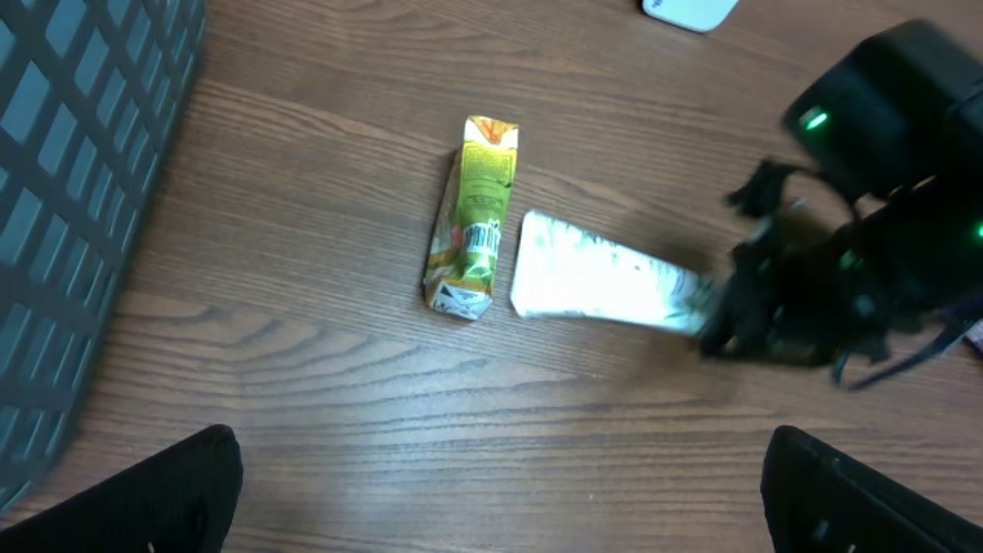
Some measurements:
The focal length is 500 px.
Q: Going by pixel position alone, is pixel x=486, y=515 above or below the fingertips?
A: In the photo, pixel x=486, y=515 is below the fingertips.
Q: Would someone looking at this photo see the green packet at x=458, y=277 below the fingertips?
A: Nope.
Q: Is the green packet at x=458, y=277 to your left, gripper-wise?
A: yep
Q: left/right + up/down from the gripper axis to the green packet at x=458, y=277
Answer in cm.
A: It's 2.1 centimeters to the left and 6.2 centimeters down in the gripper's frame.
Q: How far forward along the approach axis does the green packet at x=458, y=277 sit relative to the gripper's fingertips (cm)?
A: Looks like 20.4 centimeters.
